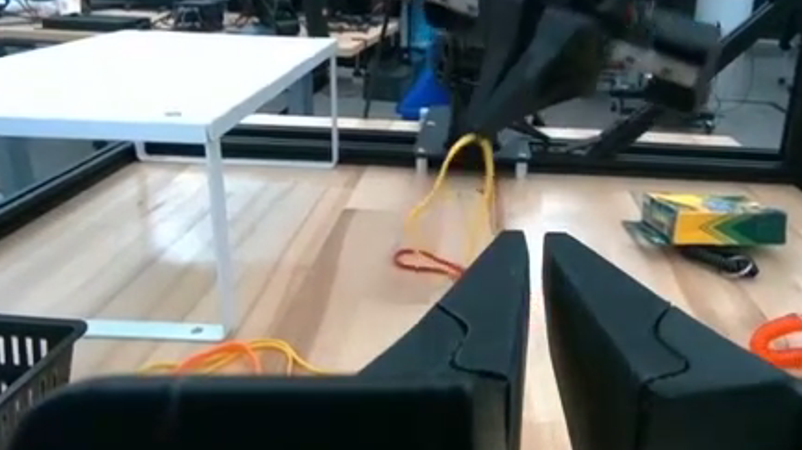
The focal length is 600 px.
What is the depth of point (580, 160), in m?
0.67
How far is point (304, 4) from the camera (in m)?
1.96
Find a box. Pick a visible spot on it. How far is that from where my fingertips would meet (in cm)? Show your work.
Where the fingertips would meet: pixel (538, 263), depth ≈ 11.0 cm
Box: pixel (693, 219), depth ≈ 48.0 cm
Ahead = object depth - fingertip depth = 48.0 - 11.0 = 37.0 cm
Right of the fingertips ≈ 15.9 cm
Down from the fingertips ≈ 2.9 cm
Straight-line distance = √(ahead² + right² + down²) = √(37.0² + 15.9² + 2.9²) = 40.4 cm
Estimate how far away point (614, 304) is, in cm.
7.5
